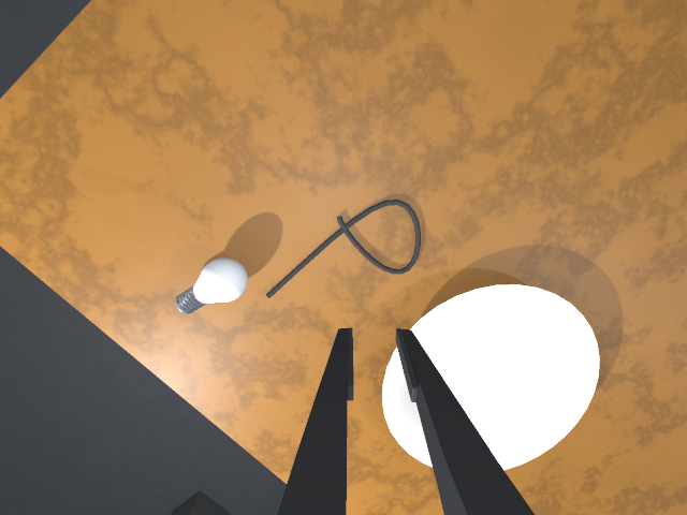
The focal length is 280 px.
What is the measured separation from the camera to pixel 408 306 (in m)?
0.236

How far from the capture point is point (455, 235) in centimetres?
22.3

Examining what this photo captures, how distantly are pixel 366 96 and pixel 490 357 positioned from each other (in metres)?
0.240

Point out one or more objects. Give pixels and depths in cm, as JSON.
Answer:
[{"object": "bulb", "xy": [214, 285], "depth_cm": 18.9}, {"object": "plate", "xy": [502, 370], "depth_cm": 25.3}]

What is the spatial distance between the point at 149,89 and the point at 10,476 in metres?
2.016

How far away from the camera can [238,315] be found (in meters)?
0.230

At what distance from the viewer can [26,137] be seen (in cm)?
19.0

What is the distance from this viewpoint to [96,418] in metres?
1.176

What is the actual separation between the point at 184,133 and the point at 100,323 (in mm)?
168

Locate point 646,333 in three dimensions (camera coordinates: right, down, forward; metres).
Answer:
(0.280, 0.070, 0.256)

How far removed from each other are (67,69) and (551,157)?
1.130ft

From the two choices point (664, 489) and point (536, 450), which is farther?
point (664, 489)

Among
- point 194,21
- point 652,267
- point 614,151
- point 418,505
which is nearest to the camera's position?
point 194,21

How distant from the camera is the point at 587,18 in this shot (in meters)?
0.190

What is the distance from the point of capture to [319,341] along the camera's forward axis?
0.240 metres

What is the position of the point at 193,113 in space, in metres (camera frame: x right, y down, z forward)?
(-0.104, -0.100, 0.192)

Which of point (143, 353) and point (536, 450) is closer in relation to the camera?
point (143, 353)

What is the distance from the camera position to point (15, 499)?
4.125 ft
